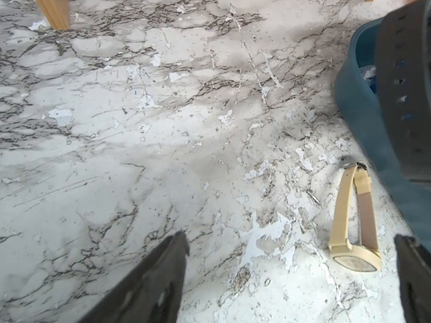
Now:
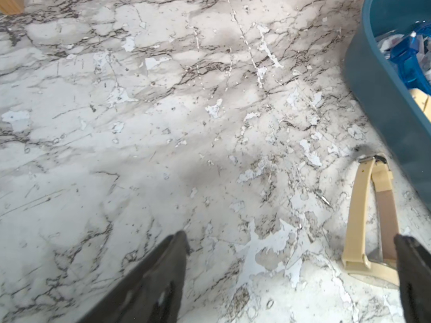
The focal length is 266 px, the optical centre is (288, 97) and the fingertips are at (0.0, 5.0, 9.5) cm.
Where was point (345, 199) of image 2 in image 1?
[331, 199]
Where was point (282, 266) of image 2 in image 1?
[278, 251]
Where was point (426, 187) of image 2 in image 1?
[396, 190]
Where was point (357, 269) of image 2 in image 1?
[341, 251]
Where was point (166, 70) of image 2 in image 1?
[186, 83]
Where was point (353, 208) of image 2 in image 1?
[338, 206]
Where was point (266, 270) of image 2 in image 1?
[264, 253]
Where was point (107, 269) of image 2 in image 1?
[133, 245]
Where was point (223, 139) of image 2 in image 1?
[232, 143]
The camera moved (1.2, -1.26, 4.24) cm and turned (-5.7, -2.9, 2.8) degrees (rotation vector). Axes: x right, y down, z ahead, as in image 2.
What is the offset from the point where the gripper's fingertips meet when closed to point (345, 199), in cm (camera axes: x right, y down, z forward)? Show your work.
Match in image 1: (331, 199)
Lens distortion: small
Without the rotation = (331, 199) rotated by (5.7, 2.9, -2.8) degrees = (348, 168)
Shift in y = 168 - 199 = -31 px
Pixels from centre = 168 - 97 = 71 px
Depth = (focal length * move down - pixels from centre * move ahead) / shift = (266 * (-1.26) - 71 * 4.24) / (-31) = (-335.16 - 301.04) / (-31) = -636.2 / (-31) = 20.5 cm
Right of the camera ≈ 4.3 cm
Down from the camera ≈ 7.4 cm
Offset = (right, down, depth) - fingertips = (4.3, 7.4, 20.5) - (0.0, 5.0, 9.5) = (4.3, 2.4, 11.0) cm
If I closed now, would that point be between the fingertips? no
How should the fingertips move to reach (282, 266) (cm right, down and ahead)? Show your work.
Match in image 1: (278, 251)
Lens distortion: small
Without the rotation = (278, 251) rotated by (5.7, 2.9, -2.8) degrees = (298, 217)
Shift in y = 217 - 266 = -49 px
Pixels from centre = 217 - 97 = 120 px
Depth = (focal length * move down - pixels from centre * move ahead) / shift = (266 * (-1.26) - 120 * 4.24) / (-49) = (-335.16 - 508.8) / (-49) = -843.96 / (-49) = 17.2 cm
Right of the camera ≈ -0.4 cm
Down from the camera ≈ 10.2 cm
Offset = (right, down, depth) - fingertips = (-0.4, 10.2, 17.2) - (0.0, 5.0, 9.5) = (-0.4, 5.2, 7.7) cm
If I closed now, would that point be between the fingertips? no
